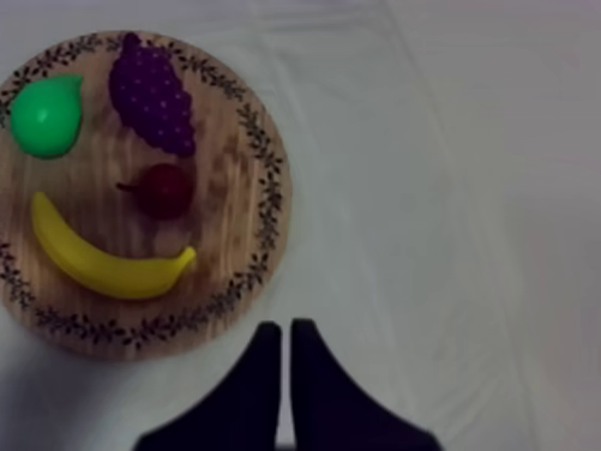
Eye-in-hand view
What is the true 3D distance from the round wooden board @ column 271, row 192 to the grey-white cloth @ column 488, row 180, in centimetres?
about 28.6 centimetres
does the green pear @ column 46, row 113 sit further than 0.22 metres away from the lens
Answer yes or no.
yes
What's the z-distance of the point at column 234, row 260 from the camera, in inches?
about 16.3 inches
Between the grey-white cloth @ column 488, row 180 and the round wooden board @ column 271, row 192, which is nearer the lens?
the round wooden board
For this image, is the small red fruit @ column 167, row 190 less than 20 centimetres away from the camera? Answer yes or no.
no
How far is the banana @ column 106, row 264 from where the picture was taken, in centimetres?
about 34.1 centimetres
